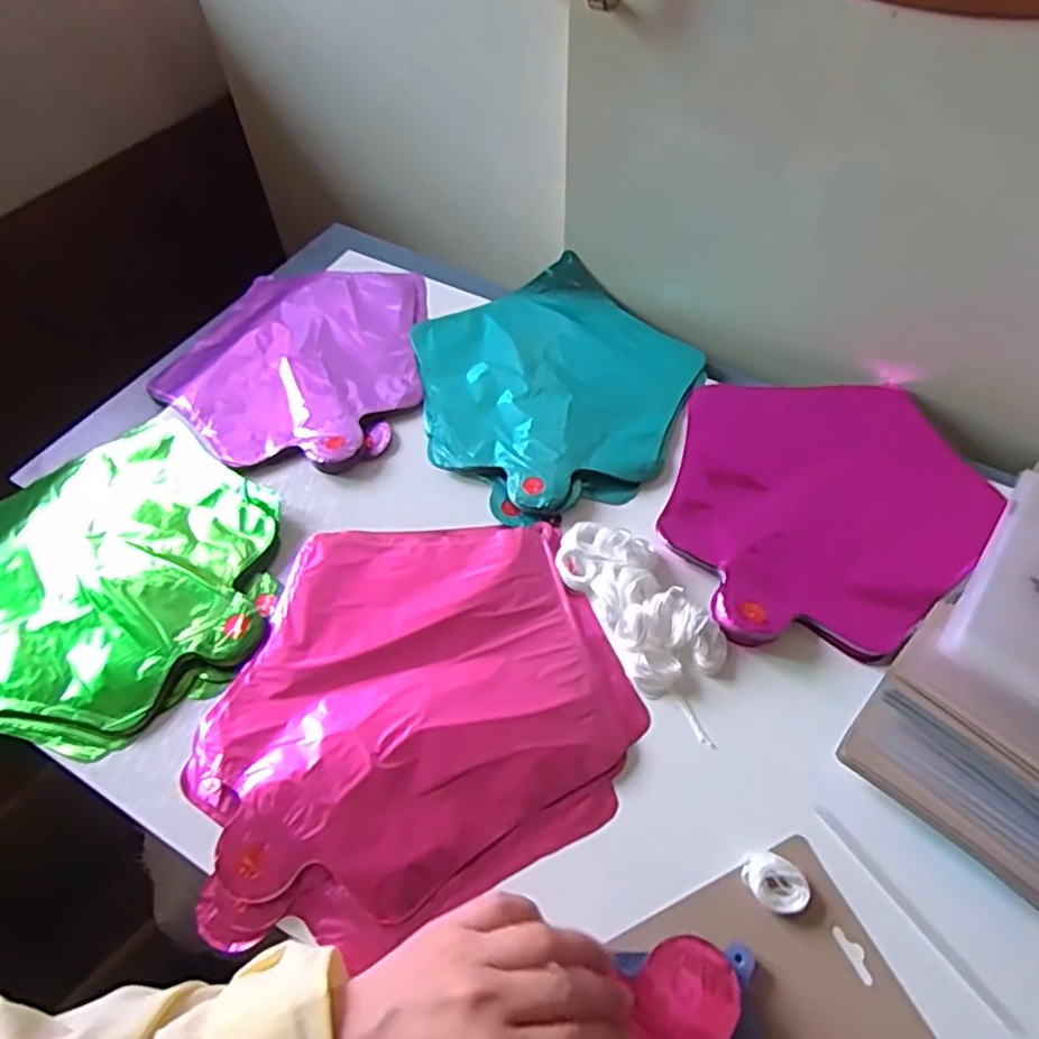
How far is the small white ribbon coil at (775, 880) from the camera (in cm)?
36.8
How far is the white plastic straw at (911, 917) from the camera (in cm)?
36.4
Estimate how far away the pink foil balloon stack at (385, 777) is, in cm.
42.8
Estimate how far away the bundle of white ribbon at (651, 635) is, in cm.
44.9
